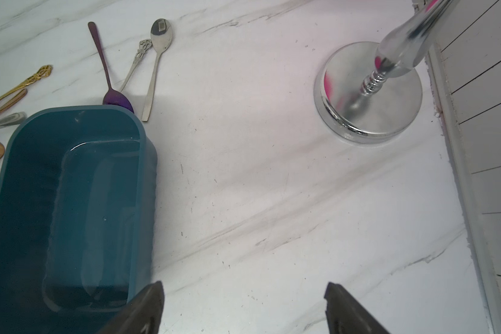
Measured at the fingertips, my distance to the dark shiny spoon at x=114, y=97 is 32 cm.
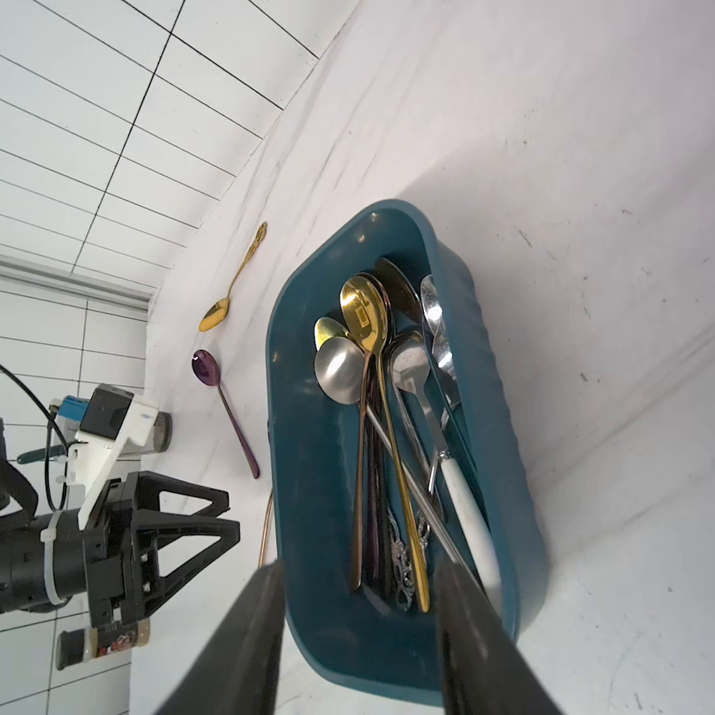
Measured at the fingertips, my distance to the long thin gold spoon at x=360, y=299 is 21 cm.
